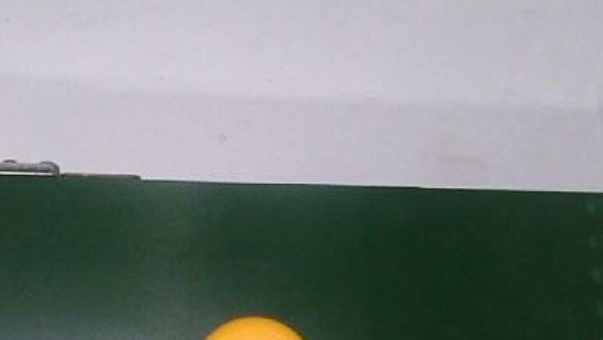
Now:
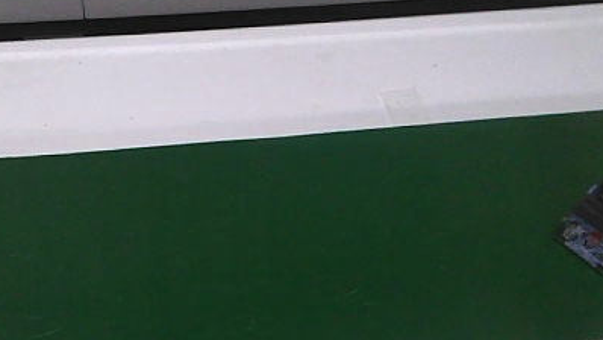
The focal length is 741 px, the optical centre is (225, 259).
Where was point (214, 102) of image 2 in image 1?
[378, 69]
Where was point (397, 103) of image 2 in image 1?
out of view
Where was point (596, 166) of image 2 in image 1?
out of view
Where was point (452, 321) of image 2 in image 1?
out of view
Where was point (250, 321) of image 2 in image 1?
out of view
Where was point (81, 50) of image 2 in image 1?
out of view
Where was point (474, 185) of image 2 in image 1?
out of view
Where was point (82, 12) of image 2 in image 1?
out of view
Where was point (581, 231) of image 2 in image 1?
out of view
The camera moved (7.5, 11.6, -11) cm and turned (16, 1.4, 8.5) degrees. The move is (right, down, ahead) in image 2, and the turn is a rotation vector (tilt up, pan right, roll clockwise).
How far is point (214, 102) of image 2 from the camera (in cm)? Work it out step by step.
In image 1: (378, 69)
Lens distortion: small
With the camera's turn undone = (378, 69) rotated by (-16, -1.4, -8.5) degrees = (341, 261)
Shift in y = 261 - 102 = 159 px
Pixels from centre = 261 - 259 = 2 px
Depth = (focal length · move down - pixels from centre · move ahead) / shift = (741 · 11.6 - 2 · (-11)) / 159 = (8595.6 - (-22)) / 159 = 8617.6 / 159 = 54.2 cm
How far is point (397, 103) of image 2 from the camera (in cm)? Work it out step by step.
In image 1: out of view, so can't triangulate
Depth ≈ 54.7 cm
